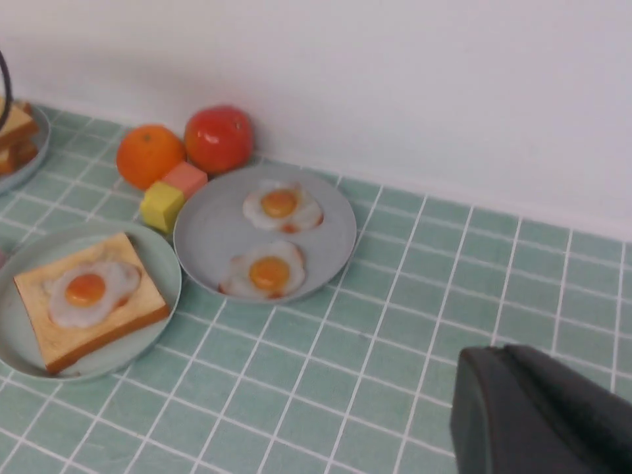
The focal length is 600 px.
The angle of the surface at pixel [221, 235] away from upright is 89°.
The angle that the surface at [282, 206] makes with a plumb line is 83°.
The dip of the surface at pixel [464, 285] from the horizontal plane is 0°.
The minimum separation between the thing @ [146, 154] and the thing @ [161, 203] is 10 mm.
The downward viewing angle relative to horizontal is 48°.
